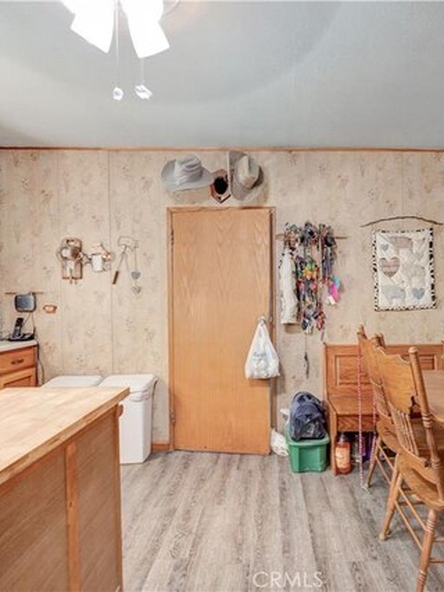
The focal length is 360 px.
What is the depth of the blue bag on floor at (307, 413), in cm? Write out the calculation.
Endpoints: (307, 391), (307, 440)
True span ≈ 35.8 cm
Span in pixels = 440 - 391 = 49 px
Depth = focal length · true span / span in pixels = 360 · 35.8 / 49 = 263.0 cm
